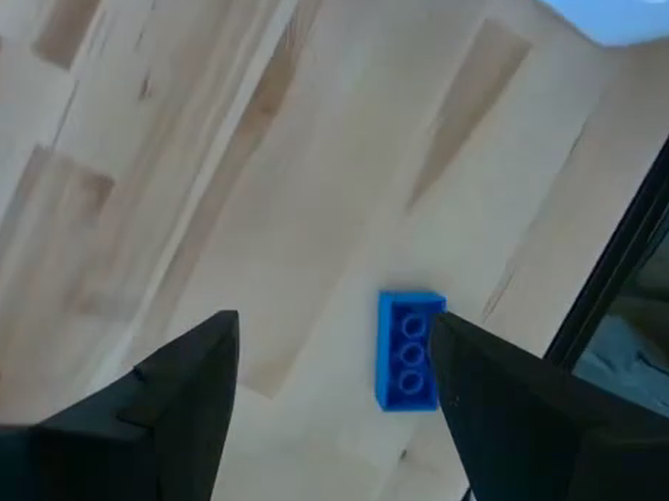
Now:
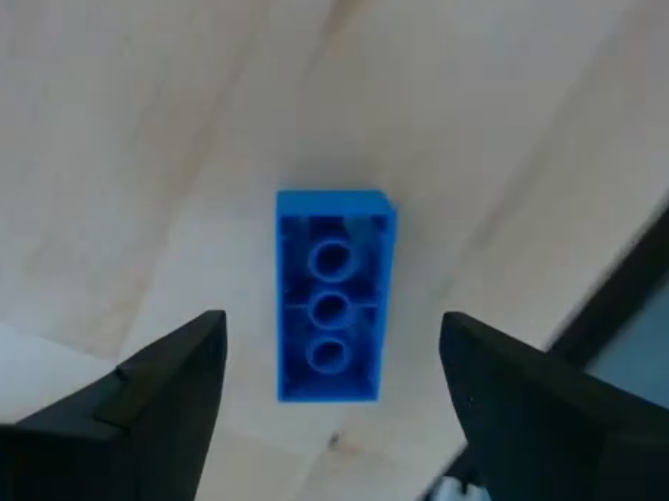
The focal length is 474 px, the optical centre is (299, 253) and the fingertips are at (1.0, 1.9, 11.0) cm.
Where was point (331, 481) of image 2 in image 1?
[401, 489]
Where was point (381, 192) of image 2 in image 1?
[436, 291]
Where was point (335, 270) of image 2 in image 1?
[415, 332]
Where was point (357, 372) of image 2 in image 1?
[429, 392]
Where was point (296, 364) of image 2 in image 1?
[393, 390]
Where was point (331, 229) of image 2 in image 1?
[417, 308]
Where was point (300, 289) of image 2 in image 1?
[396, 345]
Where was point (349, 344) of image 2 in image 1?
[421, 374]
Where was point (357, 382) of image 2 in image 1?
[426, 399]
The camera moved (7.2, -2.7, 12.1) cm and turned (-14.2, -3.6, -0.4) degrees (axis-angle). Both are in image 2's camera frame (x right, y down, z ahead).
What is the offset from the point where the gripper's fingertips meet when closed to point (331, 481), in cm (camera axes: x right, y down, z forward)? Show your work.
In image 1: (401, 489)
Lens distortion: small
Without the rotation = (401, 489) rotated by (14.2, 3.6, 0.4) degrees = (421, 359)
Parallax in y = 359 − 481 = -122 px
Pixels from centre = 359 − 253 = 106 px
Depth = (focal length × move down − pixels from centre × move ahead) ÷ parallax = (474 × (-2.7) − 106 × 12.1) ÷ (-122) = (-1279.8 − 1282.6) ÷ (-122) = -2562.4 ÷ (-122) = 21.0 cm
Right of the camera = (x − centre x) × depth ÷ focal length = (331 − 299) × 21.0 ÷ 474 = 1.4 cm
Down from the camera = (y − centre y) × depth ÷ focal length = (481 − 253) × 21.0 ÷ 474 = 10.1 cm
From the fingertips = (right, down, depth) − fingertips = (1.4, 10.1, 21.0) − (1.0, 1.9, 11.0) = (0.4, 8.2, 10.0) cm
Between the fingers? no
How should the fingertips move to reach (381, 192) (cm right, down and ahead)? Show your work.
In image 1: (436, 291)
Lens distortion: small
Without the rotation = (436, 291) rotated by (14.2, 3.6, 0.4) degrees = (471, 173)
Parallax in x = 471 − 381 = 90 px
Pixels from centre = 471 − 299 = 172 px
Depth = (focal length × move right − pixels from centre × move ahead) ÷ parallax = (474 × 7.2 − 172 × 12.1) ÷ 90 = (3412.8 − 2081.2) ÷ 90 = 1331.6 ÷ 90 = 14.8 cm
Right of the camera = (x − centre x) × depth ÷ focal length = (381 − 299) × 14.8 ÷ 474 = 2.6 cm
Down from the camera = (y − centre y) × depth ÷ focal length = (192 − 253) × 14.8 ÷ 474 = -1.9 cm
From the fingertips = (right, down, depth) − fingertips = (2.6, -1.9, 14.8) − (1.0, 1.9, 11.0) = (1.6, -3.8, 3.8) cm
Between the fingers? no
